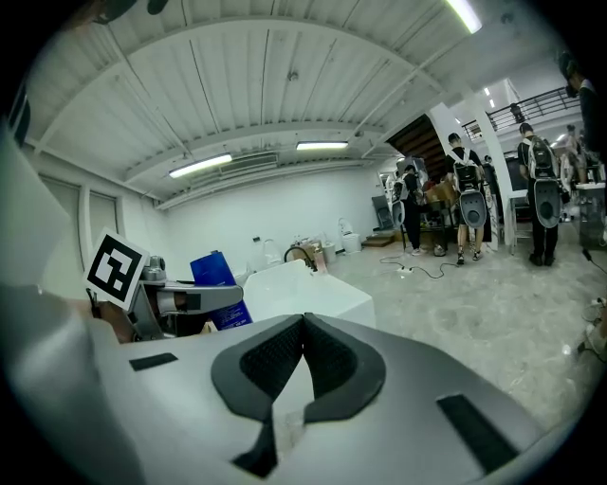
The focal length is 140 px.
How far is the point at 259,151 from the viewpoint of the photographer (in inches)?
99.92

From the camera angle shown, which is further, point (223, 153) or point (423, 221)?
point (423, 221)

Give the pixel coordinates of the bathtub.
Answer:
(312,294)

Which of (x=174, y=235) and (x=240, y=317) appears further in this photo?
(x=174, y=235)

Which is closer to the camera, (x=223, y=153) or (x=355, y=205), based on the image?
(x=223, y=153)

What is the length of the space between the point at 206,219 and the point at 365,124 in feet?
14.138

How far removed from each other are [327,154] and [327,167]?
0.380 metres

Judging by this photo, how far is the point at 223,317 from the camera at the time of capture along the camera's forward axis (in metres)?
0.174

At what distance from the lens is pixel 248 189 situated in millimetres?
3371

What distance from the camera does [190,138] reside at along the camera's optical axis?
1.610 metres

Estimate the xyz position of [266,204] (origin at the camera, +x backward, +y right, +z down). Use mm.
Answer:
(-3487, -958, -992)

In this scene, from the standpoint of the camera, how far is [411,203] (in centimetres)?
212.4

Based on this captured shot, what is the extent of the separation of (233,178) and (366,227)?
12.658ft

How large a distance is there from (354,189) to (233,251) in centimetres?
382.2

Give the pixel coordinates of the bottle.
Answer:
(217, 283)

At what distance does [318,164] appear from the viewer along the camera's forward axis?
3442 mm

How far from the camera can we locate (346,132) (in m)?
2.648

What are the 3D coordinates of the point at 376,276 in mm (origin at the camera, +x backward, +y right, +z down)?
(-1979, 1070, 488)

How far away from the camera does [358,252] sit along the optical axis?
346.8 centimetres
